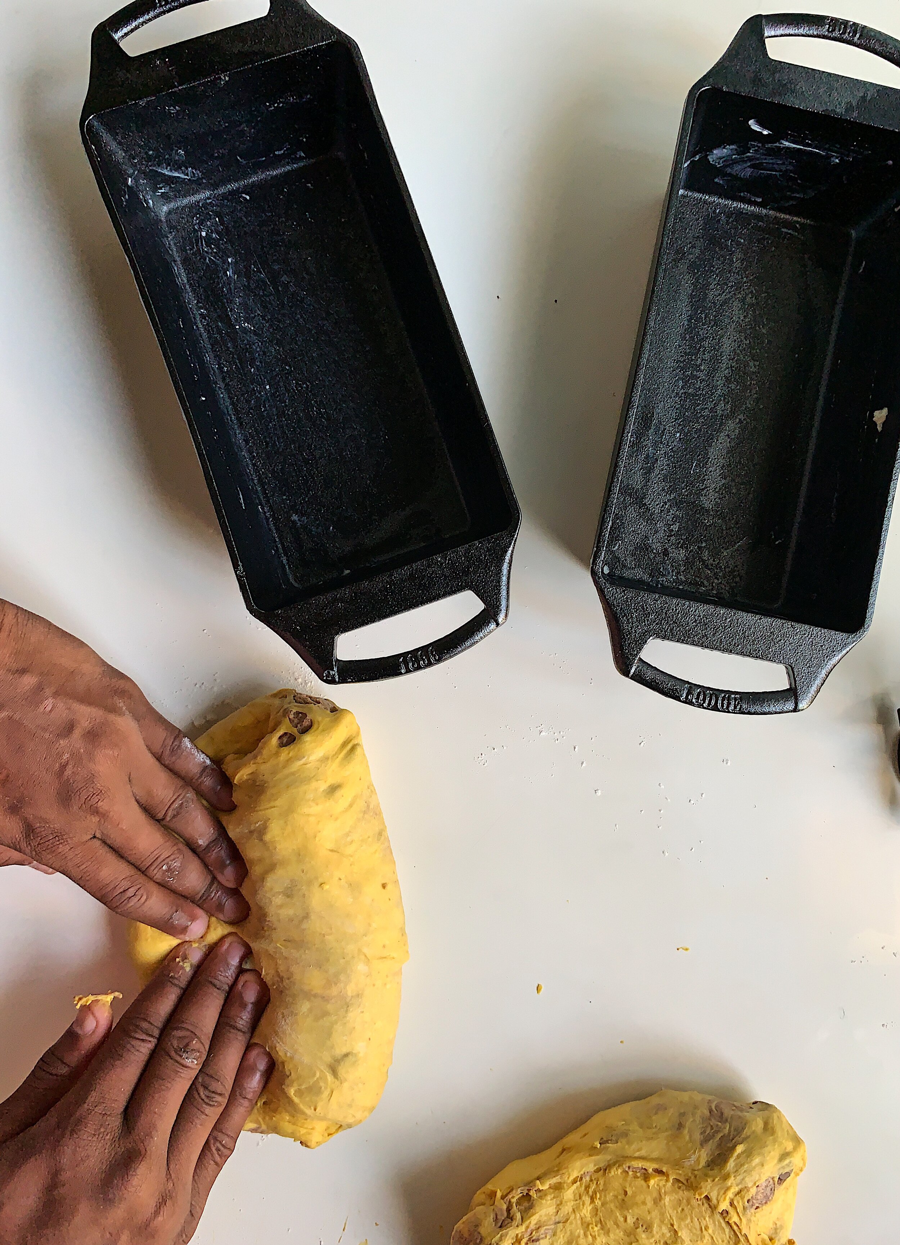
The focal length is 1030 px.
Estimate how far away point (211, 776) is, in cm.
48.6
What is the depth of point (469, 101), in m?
0.504
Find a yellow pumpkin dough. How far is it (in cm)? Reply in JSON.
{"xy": [311, 910], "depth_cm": 46.7}
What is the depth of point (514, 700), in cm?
52.1
